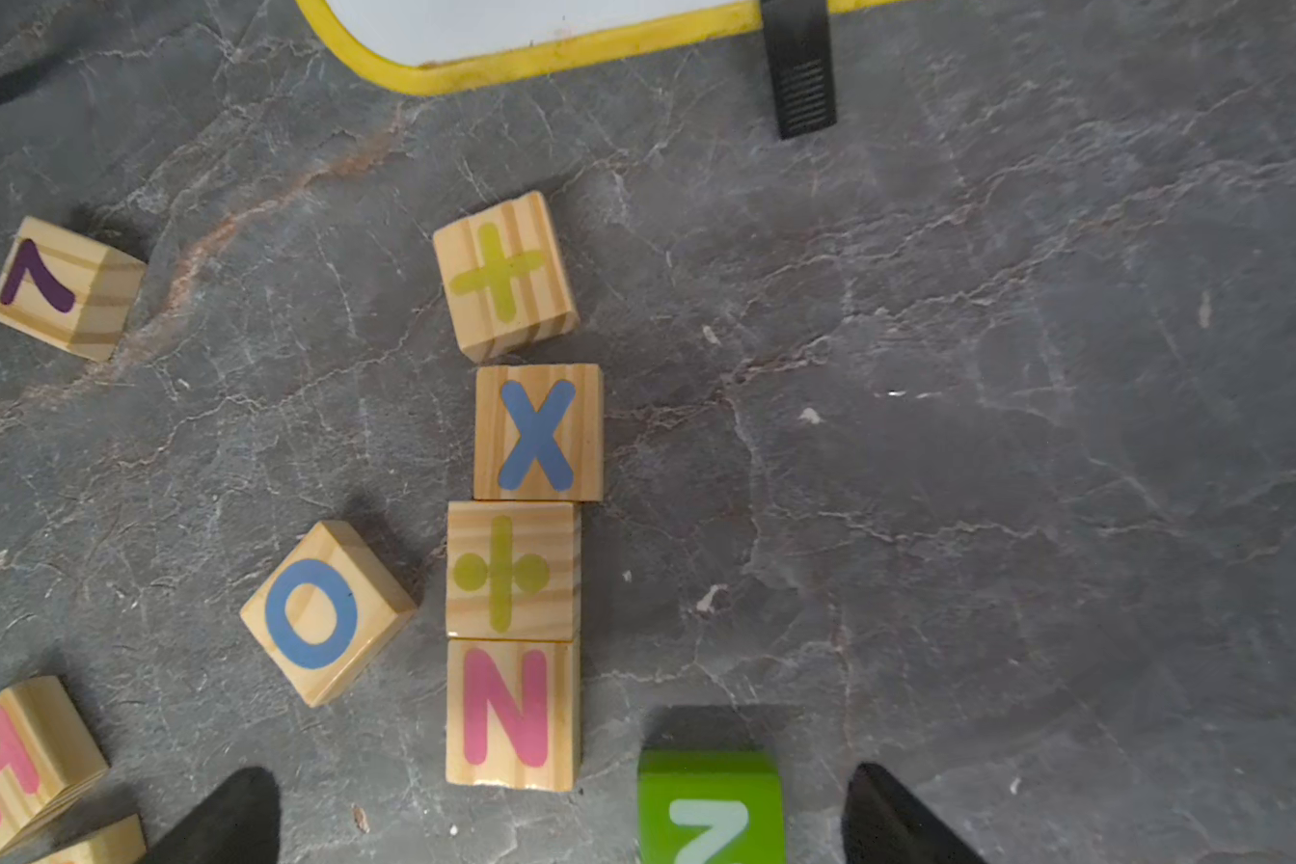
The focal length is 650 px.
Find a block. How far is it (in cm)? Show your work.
Location: (330, 606)
Edges: (280, 566), (371, 657)
Span in the image = √((371 − 280)² + (657 − 566)²) = 129 px
True span ≈ 3.1 cm
Depth = focal length × true span ÷ span in the image = 650 × 3.1 ÷ 129 = 15.6 cm
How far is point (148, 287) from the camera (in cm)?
19.2
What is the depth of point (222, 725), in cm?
17.3
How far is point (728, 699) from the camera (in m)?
0.153
